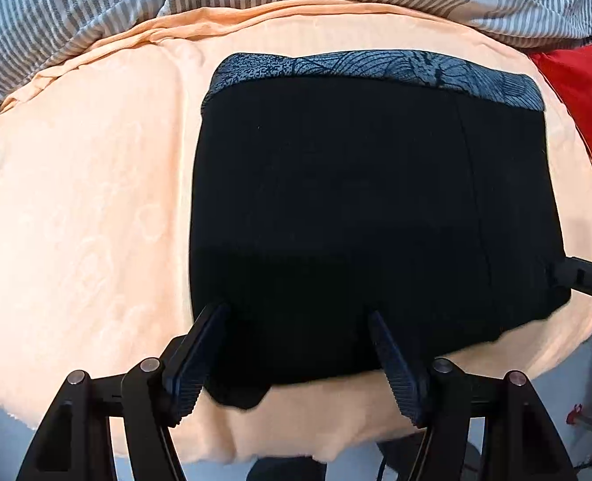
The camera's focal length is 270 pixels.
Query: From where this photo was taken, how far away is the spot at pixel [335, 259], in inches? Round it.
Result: The depth is 5 in.
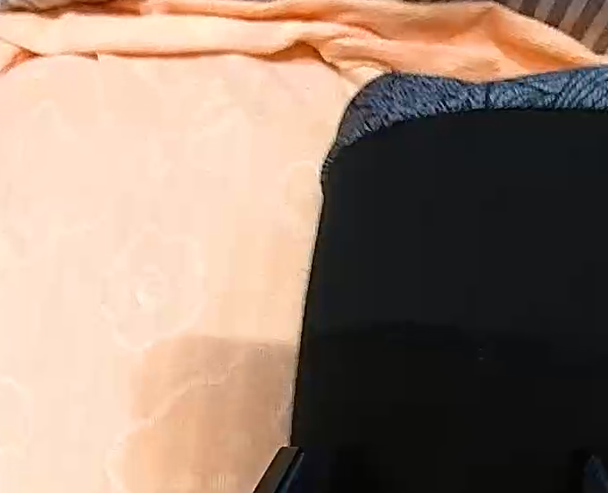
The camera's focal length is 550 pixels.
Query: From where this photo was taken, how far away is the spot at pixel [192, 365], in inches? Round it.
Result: The depth is 9 in.
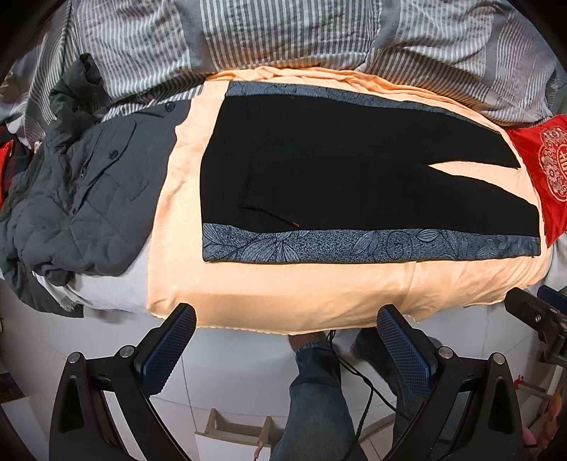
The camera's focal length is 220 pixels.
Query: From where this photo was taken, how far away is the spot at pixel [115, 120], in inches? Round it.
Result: The depth is 14 in.
